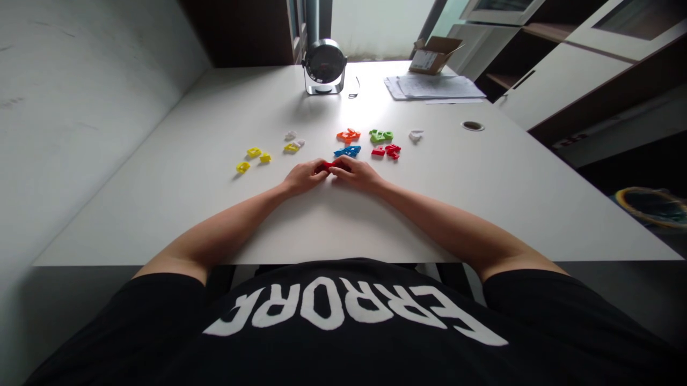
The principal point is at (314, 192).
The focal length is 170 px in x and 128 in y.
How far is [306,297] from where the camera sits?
0.756 feet

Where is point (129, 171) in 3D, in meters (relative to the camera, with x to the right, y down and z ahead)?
(-0.523, -0.078, 0.474)

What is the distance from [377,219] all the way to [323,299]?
209mm

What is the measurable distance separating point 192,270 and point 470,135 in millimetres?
804

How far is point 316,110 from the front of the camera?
0.631m

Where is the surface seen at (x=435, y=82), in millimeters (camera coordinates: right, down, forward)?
(503, -597, 688)

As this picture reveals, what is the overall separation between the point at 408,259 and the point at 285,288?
223 millimetres

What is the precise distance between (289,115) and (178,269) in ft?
2.107

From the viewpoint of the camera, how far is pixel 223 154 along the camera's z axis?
0.498m

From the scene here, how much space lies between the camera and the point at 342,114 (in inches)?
23.67

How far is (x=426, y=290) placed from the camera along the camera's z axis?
247mm

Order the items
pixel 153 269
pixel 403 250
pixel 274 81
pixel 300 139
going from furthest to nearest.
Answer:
pixel 274 81 > pixel 300 139 > pixel 403 250 > pixel 153 269

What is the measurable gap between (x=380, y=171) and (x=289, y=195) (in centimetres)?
25.4

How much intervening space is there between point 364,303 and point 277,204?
0.255m

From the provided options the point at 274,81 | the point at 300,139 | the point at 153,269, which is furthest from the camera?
the point at 274,81

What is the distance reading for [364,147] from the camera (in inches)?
19.71

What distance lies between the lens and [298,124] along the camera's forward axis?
0.574 m

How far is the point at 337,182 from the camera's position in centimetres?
41.7

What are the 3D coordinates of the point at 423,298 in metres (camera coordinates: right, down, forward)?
(0.152, 0.196, 0.231)

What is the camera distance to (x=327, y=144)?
0.506 metres

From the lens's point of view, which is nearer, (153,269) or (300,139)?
(153,269)

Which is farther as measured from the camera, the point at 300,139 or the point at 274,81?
the point at 274,81

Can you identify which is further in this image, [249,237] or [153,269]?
[249,237]
